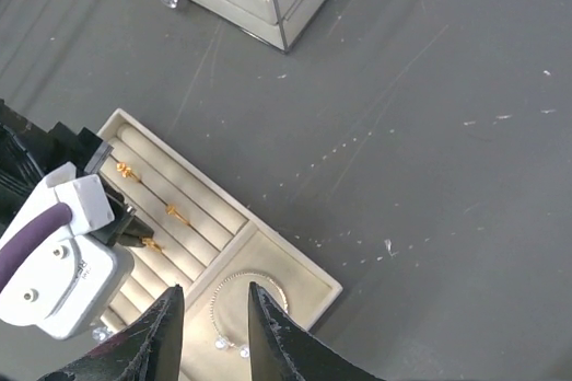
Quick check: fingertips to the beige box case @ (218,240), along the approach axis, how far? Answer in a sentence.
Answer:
In the pointing direction, the distance still to close between the jaws and the beige box case @ (218,240) is 128 millimeters.
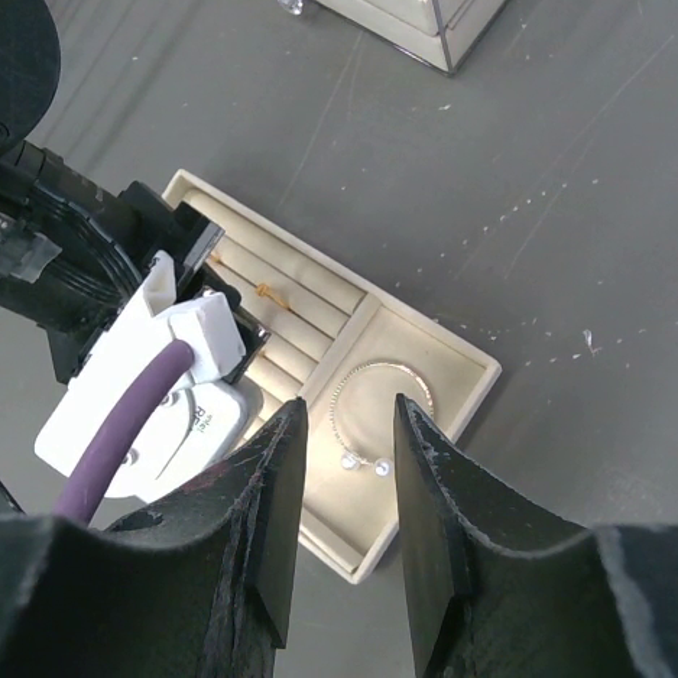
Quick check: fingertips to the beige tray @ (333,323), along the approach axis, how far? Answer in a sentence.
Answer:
In the pointing direction, the distance still to close between the jaws and the beige tray @ (333,323) is 133 millimeters.
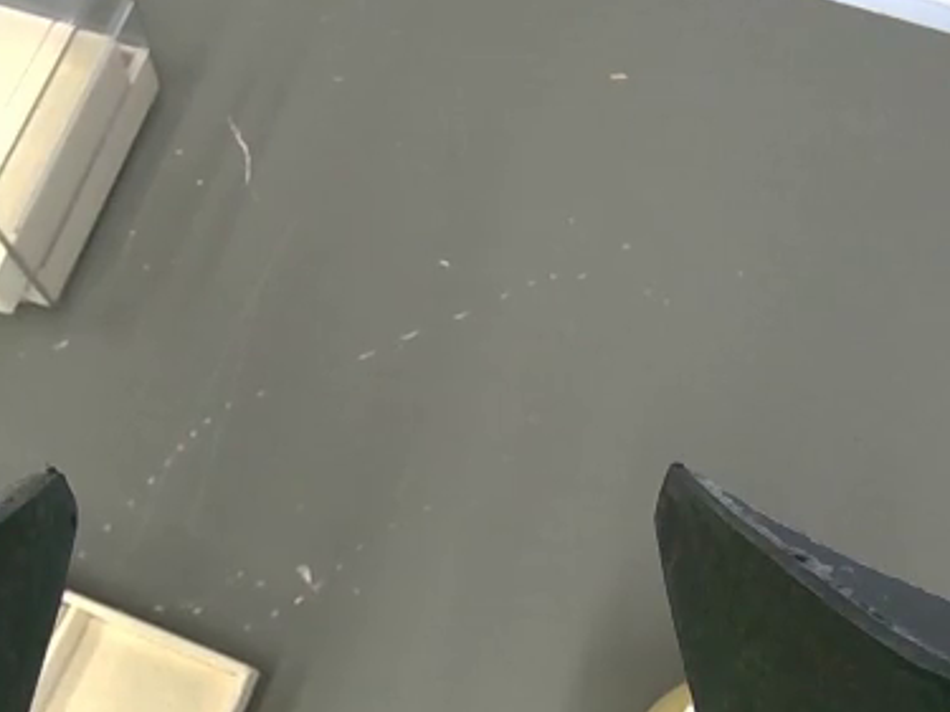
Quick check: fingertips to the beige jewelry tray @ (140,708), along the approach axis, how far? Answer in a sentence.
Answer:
In the pointing direction, the distance still to close between the jaws and the beige jewelry tray @ (140,708) is 73 millimeters.
